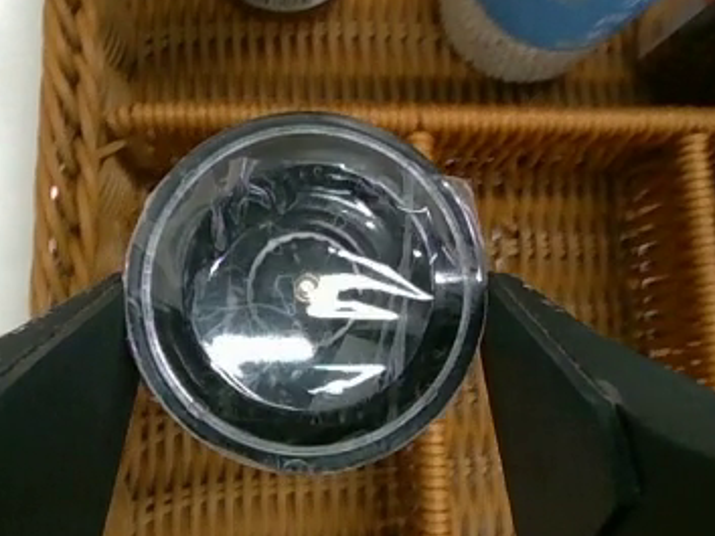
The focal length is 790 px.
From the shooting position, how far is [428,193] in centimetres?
14.1

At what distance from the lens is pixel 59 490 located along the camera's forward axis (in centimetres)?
10.7

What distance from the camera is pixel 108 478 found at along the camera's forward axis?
0.129 metres

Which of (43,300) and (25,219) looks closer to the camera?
(43,300)

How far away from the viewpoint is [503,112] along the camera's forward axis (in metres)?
0.227

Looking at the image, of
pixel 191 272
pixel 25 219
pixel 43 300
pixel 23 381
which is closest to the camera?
pixel 23 381

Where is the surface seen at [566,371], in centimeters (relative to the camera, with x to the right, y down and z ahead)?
(2.5, 1.2, 9.6)

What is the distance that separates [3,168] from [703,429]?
0.253m

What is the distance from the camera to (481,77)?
284mm

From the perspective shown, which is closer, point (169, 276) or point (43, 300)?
point (169, 276)

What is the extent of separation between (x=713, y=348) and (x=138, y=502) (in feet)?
0.594

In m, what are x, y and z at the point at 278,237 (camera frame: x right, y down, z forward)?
(-0.014, -0.005, 0.137)

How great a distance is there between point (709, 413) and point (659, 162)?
0.187 metres

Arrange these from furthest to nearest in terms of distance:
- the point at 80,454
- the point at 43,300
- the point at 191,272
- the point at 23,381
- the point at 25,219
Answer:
the point at 25,219 → the point at 43,300 → the point at 191,272 → the point at 80,454 → the point at 23,381

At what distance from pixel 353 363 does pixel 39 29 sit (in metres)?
0.207

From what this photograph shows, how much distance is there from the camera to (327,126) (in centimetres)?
14.0

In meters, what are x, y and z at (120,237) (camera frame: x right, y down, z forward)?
(-0.072, -0.009, 0.237)

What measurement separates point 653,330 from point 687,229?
0.135ft

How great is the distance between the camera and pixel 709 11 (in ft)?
0.762

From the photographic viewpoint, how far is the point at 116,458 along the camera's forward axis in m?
0.133

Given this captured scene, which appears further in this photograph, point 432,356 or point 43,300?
point 43,300

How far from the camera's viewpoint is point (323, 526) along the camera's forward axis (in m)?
0.262
